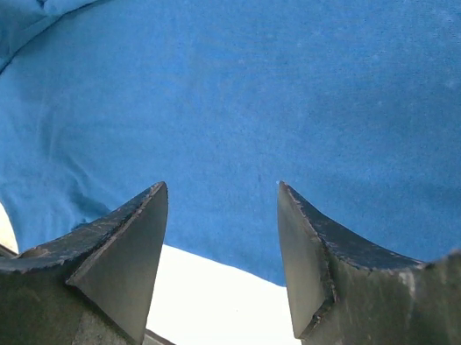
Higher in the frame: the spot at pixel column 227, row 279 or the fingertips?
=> The fingertips
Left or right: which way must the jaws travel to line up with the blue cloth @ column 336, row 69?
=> Right
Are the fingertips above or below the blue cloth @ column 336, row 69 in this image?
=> Below
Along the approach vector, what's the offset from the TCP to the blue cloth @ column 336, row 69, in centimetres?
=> 8.5 cm
